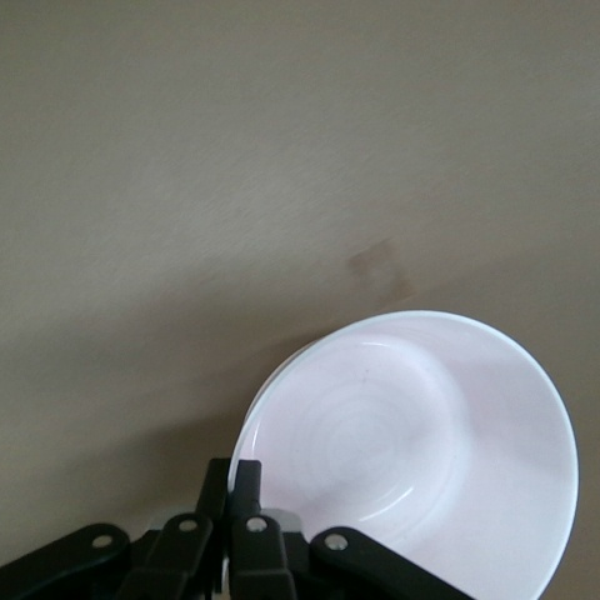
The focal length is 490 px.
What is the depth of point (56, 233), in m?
0.207
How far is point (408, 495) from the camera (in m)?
0.204
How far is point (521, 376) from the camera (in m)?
0.166
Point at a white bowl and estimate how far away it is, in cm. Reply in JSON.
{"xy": [414, 430], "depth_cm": 20.3}
